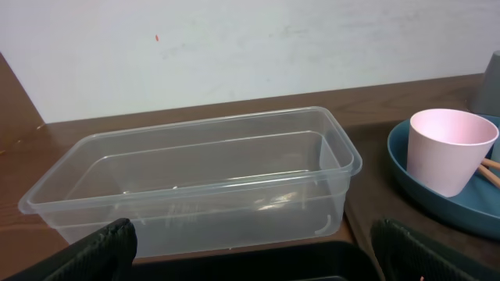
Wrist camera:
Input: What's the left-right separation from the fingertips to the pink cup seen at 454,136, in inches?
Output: right: 9.0
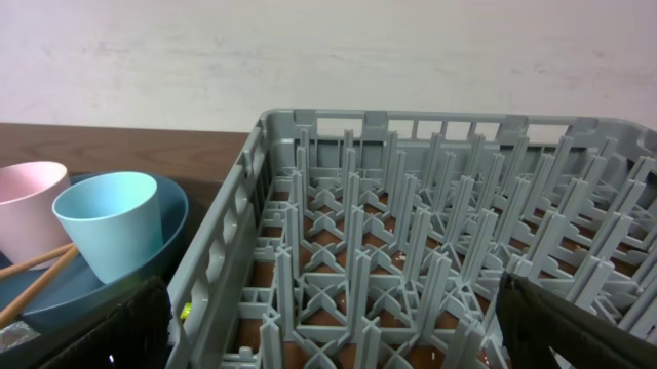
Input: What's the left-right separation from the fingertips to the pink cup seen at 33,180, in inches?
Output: left: 10.8
